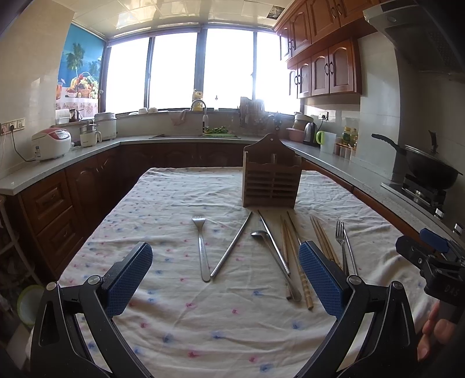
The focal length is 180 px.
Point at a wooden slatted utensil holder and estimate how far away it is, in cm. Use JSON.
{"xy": [272, 168], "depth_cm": 42.0}
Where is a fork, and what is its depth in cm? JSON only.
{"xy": [199, 221], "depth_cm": 36.3}
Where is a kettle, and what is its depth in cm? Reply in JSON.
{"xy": [310, 130], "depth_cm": 145.4}
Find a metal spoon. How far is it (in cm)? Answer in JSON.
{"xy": [262, 234], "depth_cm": 33.6}
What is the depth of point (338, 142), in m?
1.182
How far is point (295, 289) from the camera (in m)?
0.216
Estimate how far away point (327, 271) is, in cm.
7.2
